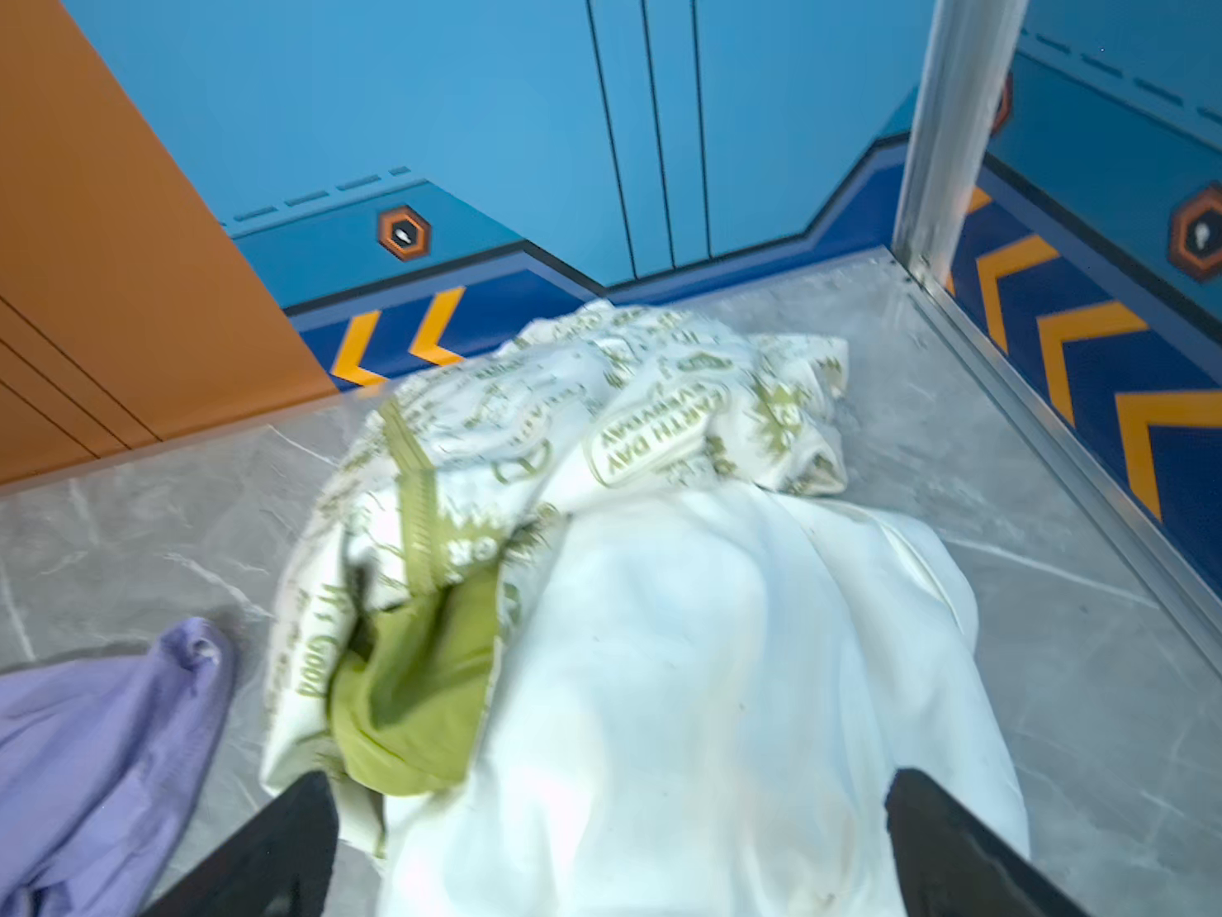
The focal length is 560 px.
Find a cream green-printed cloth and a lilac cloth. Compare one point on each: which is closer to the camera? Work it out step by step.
Cream green-printed cloth: at (632, 401), depth ≈ 28.4 cm
Lilac cloth: at (15, 796), depth ≈ 32.3 cm
Comparison: 28.4 < 32.3
Answer: cream green-printed cloth
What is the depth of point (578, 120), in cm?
43.5
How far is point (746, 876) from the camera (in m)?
0.187
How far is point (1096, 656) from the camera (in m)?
0.281
